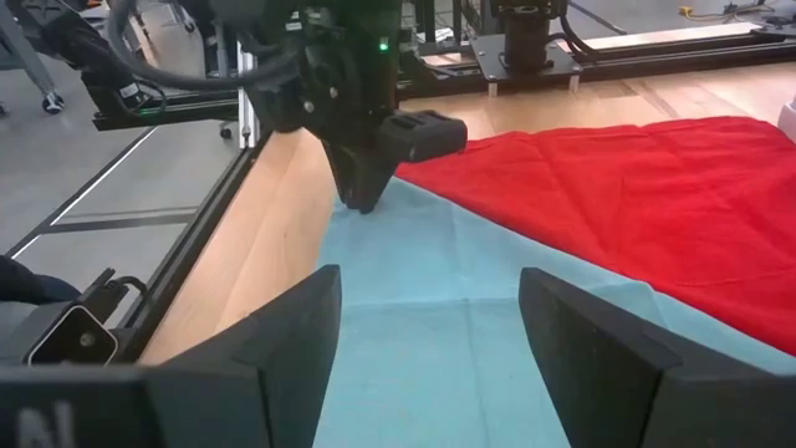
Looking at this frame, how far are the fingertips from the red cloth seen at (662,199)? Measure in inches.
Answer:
12.0
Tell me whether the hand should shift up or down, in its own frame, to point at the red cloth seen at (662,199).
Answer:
down
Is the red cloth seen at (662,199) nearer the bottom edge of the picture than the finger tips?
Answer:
no
